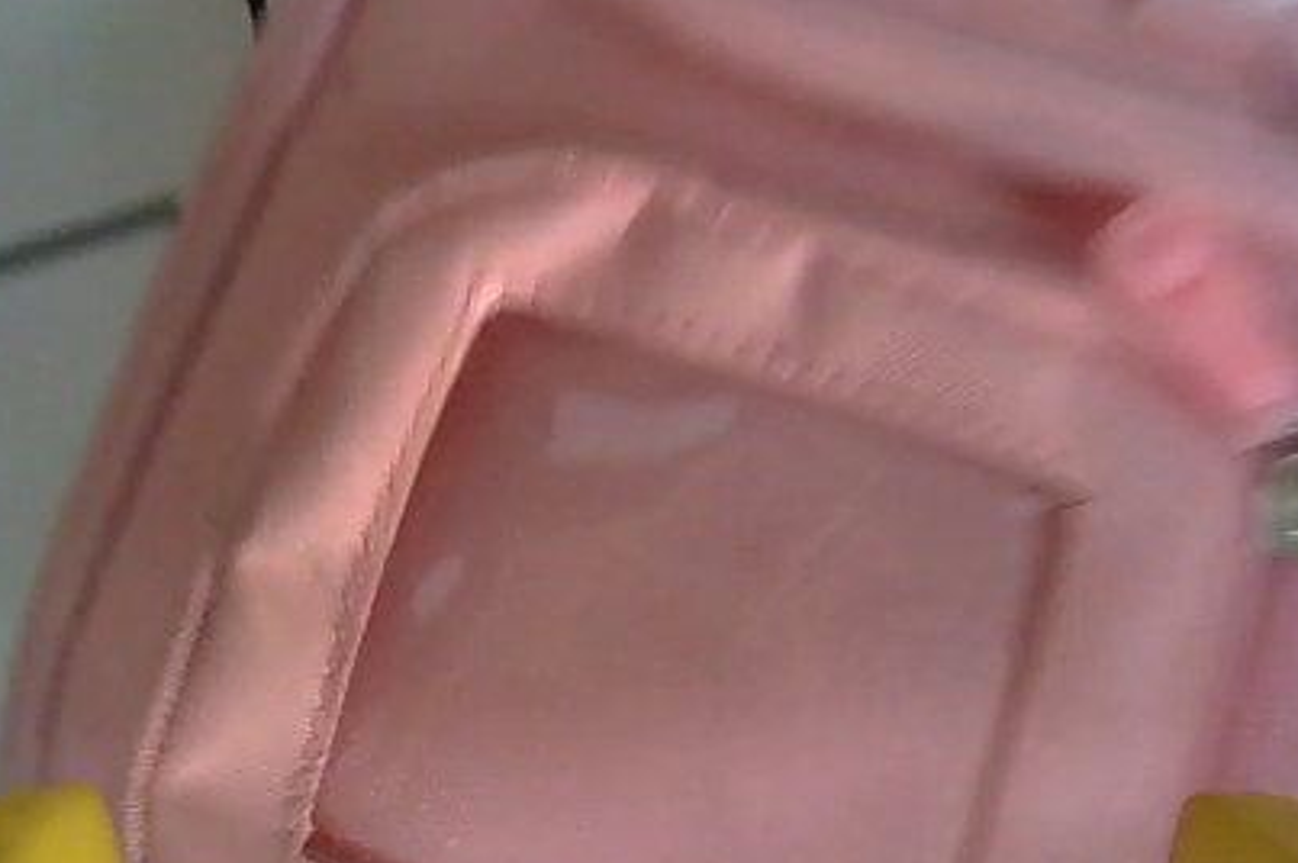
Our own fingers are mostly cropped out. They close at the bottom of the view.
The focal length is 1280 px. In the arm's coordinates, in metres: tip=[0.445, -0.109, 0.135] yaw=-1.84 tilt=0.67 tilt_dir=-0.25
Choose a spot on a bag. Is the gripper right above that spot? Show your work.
Bag: at (903, 317)
Spot straight below the gripper: (645, 784)
Gap right in the picture ~ 0.030 m
Gap up in the picture ~ 0.053 m
Picture right, in the arm's axes = (cos(yaw), sin(yaw)) = (cos(-1.84), sin(-1.84)) = (-0.266, -0.964)
Picture up, in the arm's axes = (-sin(yaw), cos(yaw)) = (0.964, -0.266)
Move = gap right * picture right + gap up * picture up = 0.030 * (-0.266, -0.964) + 0.053 * (0.964, -0.266) = (0.043, -0.043) m
Target = tip + move = (0.445, -0.109) + (0.043, -0.043) = (0.488, -0.152) m
Length of the move = sqrt(0.043**2 + (-0.043)**2) = 0.061 m
Lined up (within 0.02 m)? 0.061 >= 0.02, so no
